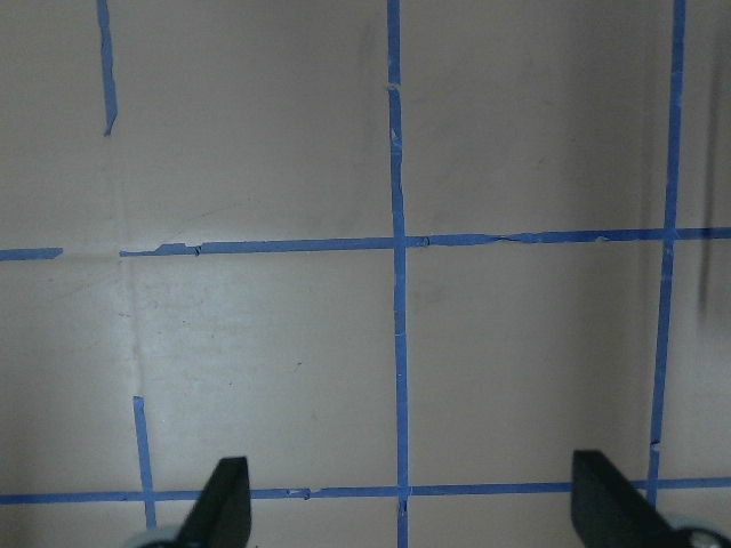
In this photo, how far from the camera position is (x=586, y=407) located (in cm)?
49.6

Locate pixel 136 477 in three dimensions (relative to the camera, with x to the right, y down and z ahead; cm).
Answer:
(-22.8, 20.1, 51.0)

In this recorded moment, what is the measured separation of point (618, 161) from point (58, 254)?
50.4 cm

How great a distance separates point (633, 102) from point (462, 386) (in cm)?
29.2

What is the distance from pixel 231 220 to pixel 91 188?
4.95 inches

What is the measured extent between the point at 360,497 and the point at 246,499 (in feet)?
1.328

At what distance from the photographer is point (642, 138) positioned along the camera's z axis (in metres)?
0.456

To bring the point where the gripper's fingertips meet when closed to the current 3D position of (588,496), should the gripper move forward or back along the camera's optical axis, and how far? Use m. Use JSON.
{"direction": "back", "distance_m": 0.026}

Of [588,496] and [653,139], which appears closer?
[588,496]

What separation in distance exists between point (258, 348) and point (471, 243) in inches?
8.53

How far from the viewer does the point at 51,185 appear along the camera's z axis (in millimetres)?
466

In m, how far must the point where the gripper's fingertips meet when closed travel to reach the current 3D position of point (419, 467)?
0.372

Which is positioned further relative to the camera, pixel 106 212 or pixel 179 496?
pixel 179 496

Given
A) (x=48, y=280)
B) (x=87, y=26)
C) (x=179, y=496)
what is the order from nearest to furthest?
(x=87, y=26) → (x=48, y=280) → (x=179, y=496)

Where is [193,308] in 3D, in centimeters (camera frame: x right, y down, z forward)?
(-16.3, 3.5, 48.3)

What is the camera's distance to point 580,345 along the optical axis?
1.596 feet

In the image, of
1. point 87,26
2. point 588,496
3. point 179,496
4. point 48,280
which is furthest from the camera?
point 179,496

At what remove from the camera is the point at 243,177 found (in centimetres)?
46.4

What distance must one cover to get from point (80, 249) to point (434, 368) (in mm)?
339

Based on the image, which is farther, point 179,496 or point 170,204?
point 179,496

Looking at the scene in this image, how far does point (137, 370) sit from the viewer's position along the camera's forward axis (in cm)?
49.3

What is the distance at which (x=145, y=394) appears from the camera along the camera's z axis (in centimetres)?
49.7

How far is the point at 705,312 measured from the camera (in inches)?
18.92

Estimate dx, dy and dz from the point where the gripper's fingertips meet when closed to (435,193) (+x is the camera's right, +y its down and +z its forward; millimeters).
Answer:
(45, -128, 306)

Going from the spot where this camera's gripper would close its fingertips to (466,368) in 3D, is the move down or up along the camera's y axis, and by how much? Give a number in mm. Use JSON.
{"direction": "down", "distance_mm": 31}

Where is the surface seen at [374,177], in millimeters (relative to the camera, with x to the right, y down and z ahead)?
(2, -82, 463)

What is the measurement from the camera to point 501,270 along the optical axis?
476 mm
